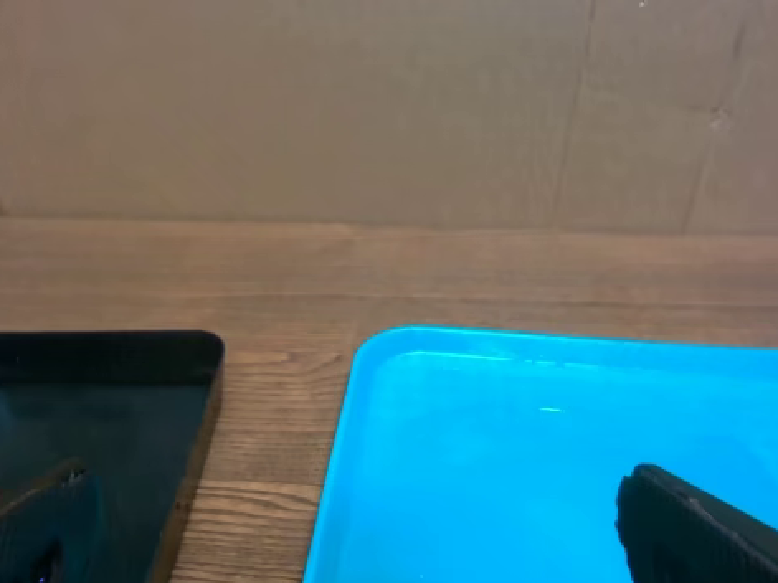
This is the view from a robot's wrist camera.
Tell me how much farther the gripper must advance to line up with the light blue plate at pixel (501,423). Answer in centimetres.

19.7 cm

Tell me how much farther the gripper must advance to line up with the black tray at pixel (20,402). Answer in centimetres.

21.8 cm

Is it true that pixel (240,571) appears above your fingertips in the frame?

no

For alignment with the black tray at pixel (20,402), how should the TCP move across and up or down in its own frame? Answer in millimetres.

left: 229 mm and down: 146 mm

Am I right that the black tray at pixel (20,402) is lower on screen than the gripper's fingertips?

no

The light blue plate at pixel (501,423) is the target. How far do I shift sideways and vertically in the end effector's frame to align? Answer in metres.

right: 0.087 m and down: 0.146 m

